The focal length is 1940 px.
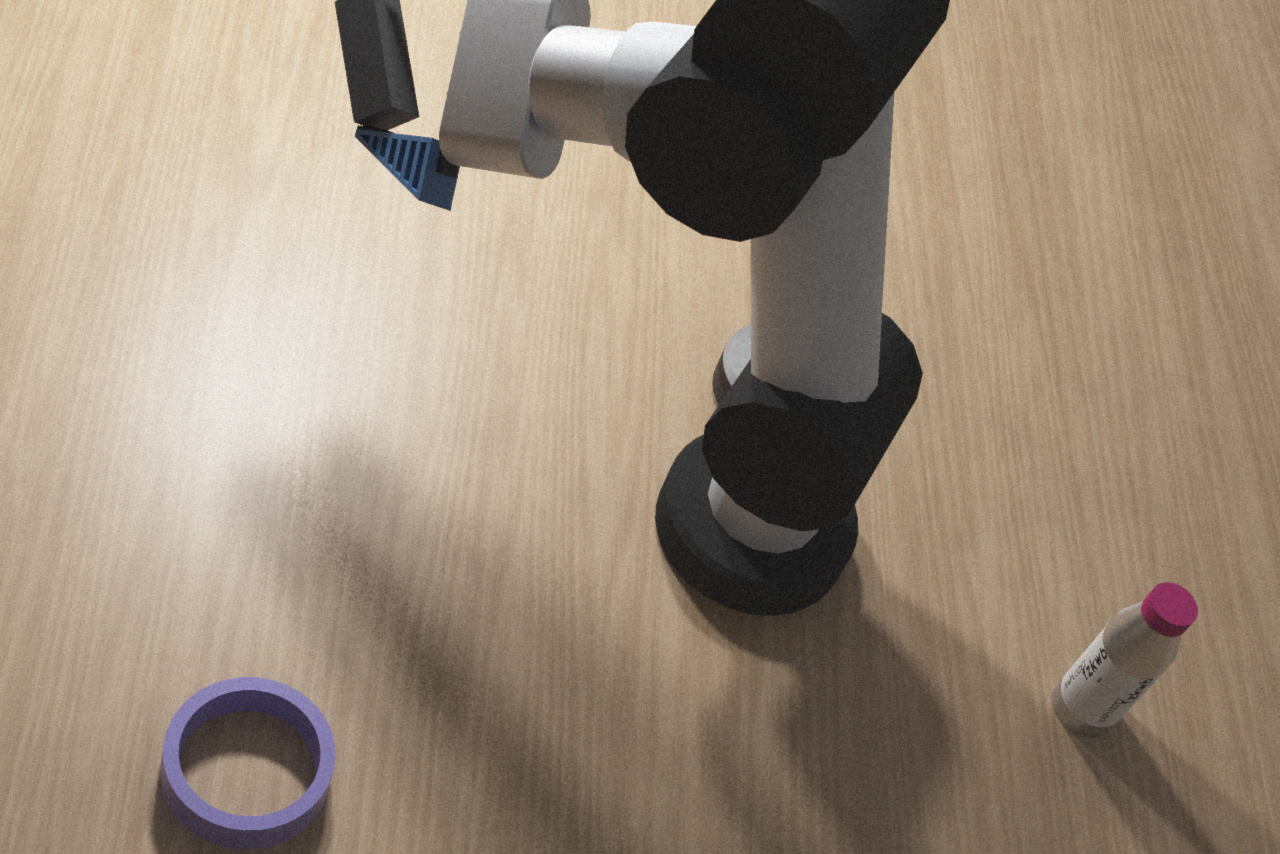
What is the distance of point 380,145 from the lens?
1.116 m

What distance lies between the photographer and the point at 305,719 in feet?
3.534

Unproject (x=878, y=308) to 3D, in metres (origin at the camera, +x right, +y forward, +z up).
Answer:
(0.133, 1.079, 0.066)

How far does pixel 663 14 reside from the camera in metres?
1.547

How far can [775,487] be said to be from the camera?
3.719 ft

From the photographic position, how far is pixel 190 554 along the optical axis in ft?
3.755

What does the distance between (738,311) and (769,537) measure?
0.763 feet

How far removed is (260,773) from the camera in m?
1.073

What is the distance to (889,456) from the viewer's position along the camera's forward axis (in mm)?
1327

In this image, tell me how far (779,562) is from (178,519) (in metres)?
0.366

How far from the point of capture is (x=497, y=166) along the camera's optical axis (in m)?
1.072

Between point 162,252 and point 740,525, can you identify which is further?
point 162,252

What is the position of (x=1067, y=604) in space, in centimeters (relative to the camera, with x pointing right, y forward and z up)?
(28.4, 128.8, -11.8)

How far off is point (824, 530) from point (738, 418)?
0.151 m

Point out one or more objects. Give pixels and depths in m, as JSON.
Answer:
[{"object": "bottle", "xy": [1124, 661], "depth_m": 1.163}, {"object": "block", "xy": [377, 62], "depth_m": 1.117}]

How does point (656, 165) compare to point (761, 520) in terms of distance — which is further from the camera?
point (761, 520)

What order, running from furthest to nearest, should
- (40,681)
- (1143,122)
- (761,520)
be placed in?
1. (1143,122)
2. (761,520)
3. (40,681)

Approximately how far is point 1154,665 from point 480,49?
53.6cm
